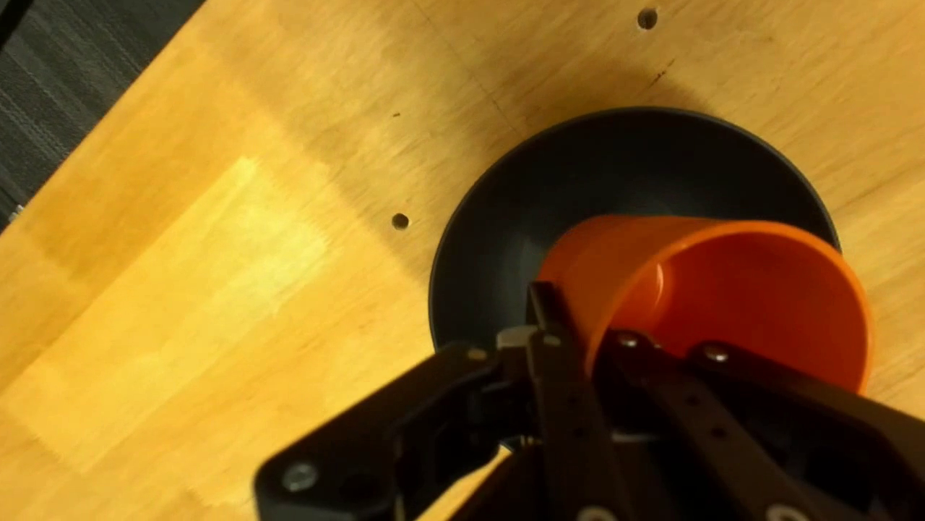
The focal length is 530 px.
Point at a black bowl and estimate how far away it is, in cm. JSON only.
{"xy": [637, 161], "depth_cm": 23.9}
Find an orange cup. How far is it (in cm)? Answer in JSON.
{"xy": [743, 283], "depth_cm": 18.2}
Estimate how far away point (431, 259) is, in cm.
29.7
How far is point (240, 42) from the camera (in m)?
0.277
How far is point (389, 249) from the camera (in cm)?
29.8
